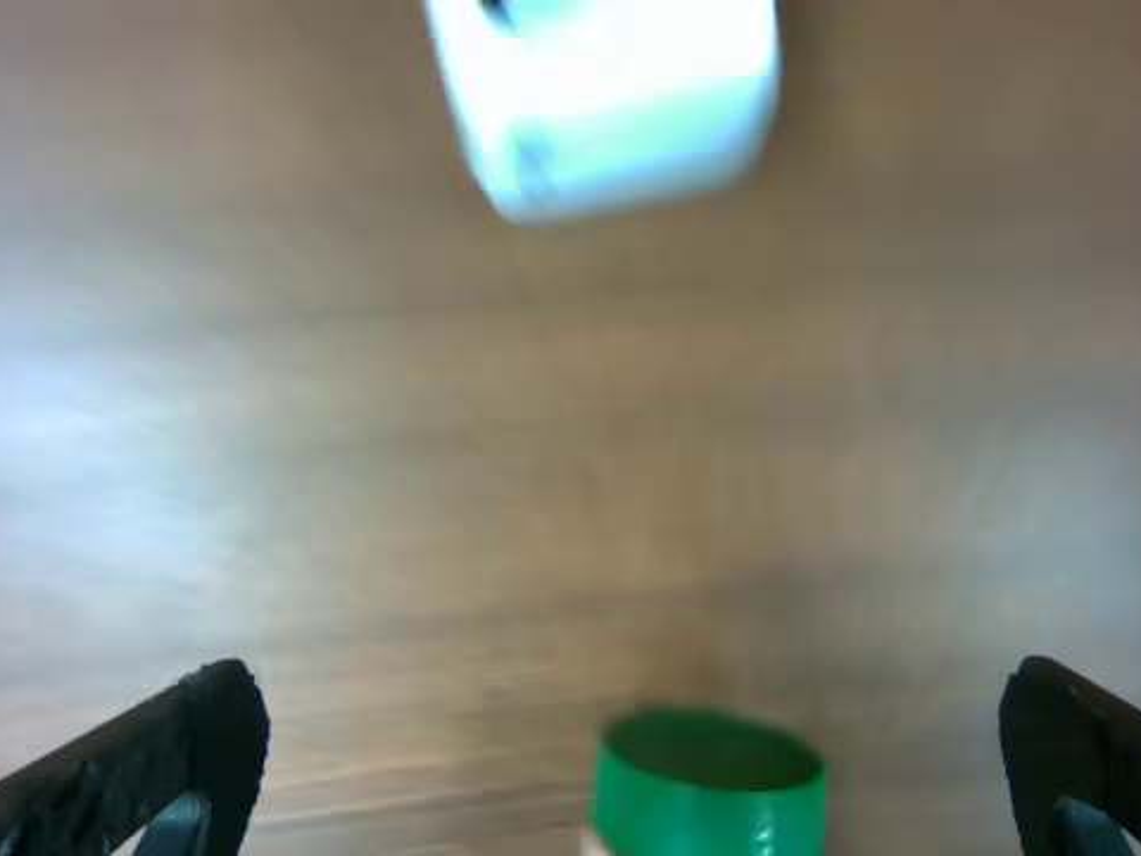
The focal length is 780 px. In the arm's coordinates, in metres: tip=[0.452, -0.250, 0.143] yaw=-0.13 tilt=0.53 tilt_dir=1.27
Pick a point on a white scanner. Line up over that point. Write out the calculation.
White scanner: at (597, 96)
Going straight down, the gripper lands at: (585, 563)
Offset right in the picture ≈ 0.000 m
Offset up in the picture ≈ 0.127 m
Picture right, in the arm's axes = (cos(yaw), sin(yaw)) = (cos(-0.13), sin(-0.13)) = (0.992, -0.130)
Picture up, in the arm's axes = (-sin(yaw), cos(yaw)) = (0.130, 0.992)
Move = offset right * picture right + offset up * picture up = 0.000 * (0.992, -0.130) + 0.127 * (0.130, 0.992) = (0.017, 0.126) m
Goal = tip + move = (0.452, -0.250) + (0.017, 0.126) = (0.469, -0.124) m
Length of the move = sqrt(0.017^2 + 0.126^2) = 0.127 m
Lined up before moving (within 0.02 m)? 0.127 >= 0.02, so no
